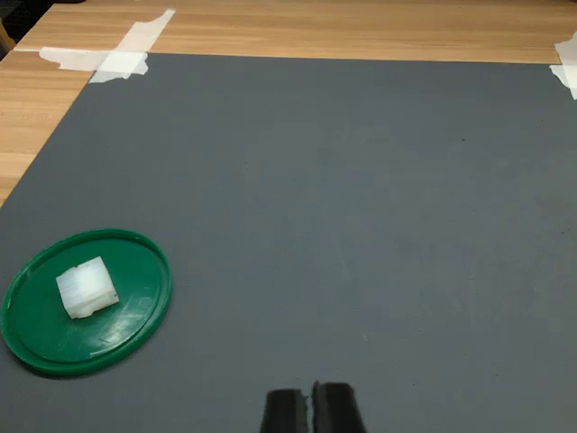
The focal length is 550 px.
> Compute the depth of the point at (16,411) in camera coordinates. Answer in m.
0.254m
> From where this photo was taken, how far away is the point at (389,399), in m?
0.248m
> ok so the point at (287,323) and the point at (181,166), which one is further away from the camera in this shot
The point at (181,166)
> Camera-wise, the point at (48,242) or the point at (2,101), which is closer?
The point at (48,242)
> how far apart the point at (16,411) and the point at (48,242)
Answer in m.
0.105m
